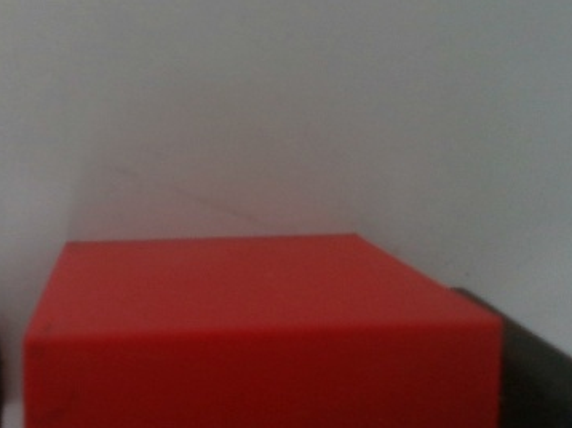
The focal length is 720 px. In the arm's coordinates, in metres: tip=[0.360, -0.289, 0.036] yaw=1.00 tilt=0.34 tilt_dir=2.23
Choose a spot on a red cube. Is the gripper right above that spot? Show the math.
Red cube: pixel (259, 345)
Where the gripper would land: (230, 346)
Error right in the image ≈ -0.001 m
Error up in the image ≈ 0.010 m
Image right, in the arm's axes = (cos(yaw), sin(yaw)) = (cos(1.00), sin(1.00)) = (0.540, 0.841)
Image up, in the arm's axes = (-sin(yaw), cos(yaw)) = (-0.841, 0.540)
Move = error right × image right + error up × image up = -0.001 × (0.540, 0.841) + 0.010 × (-0.841, 0.540) = (-0.009, 0.005) m
Target = tip + move = (0.360, -0.289) + (-0.009, 0.005) = (0.351, -0.284) m
Distance to move = √((-0.009)² + 0.005²) = 0.010 m
Lined up (within 0.02 m)? 0.010 < 0.02, so yes
